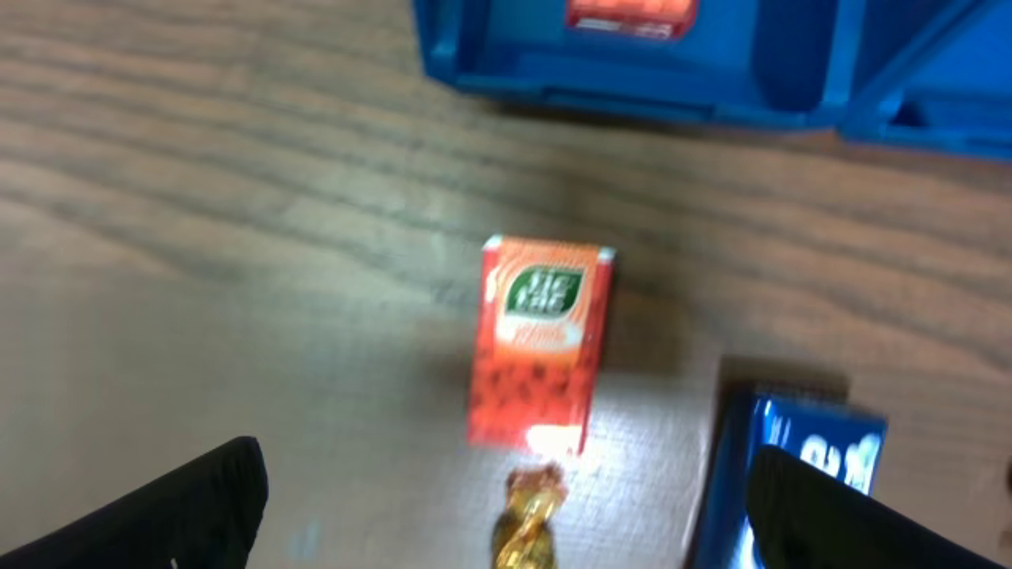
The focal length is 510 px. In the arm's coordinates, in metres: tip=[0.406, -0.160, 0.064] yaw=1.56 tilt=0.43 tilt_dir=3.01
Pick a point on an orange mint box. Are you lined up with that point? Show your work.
Orange mint box: pixel (546, 277)
Where the gripper would land: (497, 394)
Error right in the image ≈ 0.014 m
Error up in the image ≈ 0.036 m
Image right, in the arm's axes = (cos(yaw), sin(yaw)) = (cos(1.56), sin(1.56)) = (0.011, 1.000)
Image up, in the arm's axes = (-sin(yaw), cos(yaw)) = (-1.000, 0.011)
Move = error right · image right + error up · image up = 0.014 · (0.011, 1.000) + 0.036 · (-1.000, 0.011) = (-0.036, 0.014) m
New position = tip + move = (0.406, -0.160) + (-0.036, 0.014) = (0.370, -0.146) m
Distance to move = √((-0.036)² + 0.014²) = 0.039 m
Lined up (within 0.02 m)? 0.039 ≥ 0.02, so no
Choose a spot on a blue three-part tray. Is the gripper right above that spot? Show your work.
Blue three-part tray: pixel (887, 70)
Where the gripper would land: (497, 394)
Error right in the image ≈ 0.080 m
Error up in the image ≈ 0.082 m
Image right, in the arm's axes = (cos(yaw), sin(yaw)) = (cos(1.56), sin(1.56)) = (0.011, 1.000)
Image up, in the arm's axes = (-sin(yaw), cos(yaw)) = (-1.000, 0.011)
Move = error right · image right + error up · image up = 0.080 · (0.011, 1.000) + 0.082 · (-1.000, 0.011) = (-0.081, 0.081) m
New position = tip + move = (0.406, -0.160) + (-0.081, 0.081) = (0.325, -0.079) m
Distance to move = √((-0.081)² + 0.081²) = 0.115 m
Lined up (within 0.02 m)? 0.115 ≥ 0.02, so no
